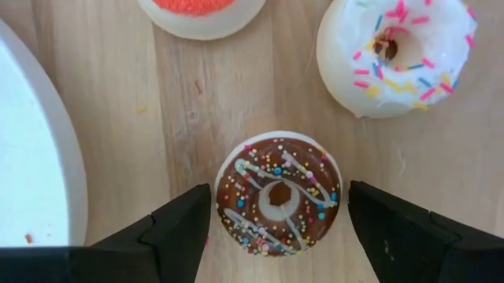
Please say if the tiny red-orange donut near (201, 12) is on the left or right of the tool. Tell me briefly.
The tiny red-orange donut near (201, 12)? left.
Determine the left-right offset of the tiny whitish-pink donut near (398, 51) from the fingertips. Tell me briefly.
Something like 40 mm right.
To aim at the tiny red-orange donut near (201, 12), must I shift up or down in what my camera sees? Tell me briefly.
Needs to go up.
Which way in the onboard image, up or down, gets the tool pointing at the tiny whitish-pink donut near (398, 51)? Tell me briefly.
Up, in the image.
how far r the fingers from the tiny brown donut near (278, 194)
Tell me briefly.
The tiny brown donut near (278, 194) is 16 mm away.
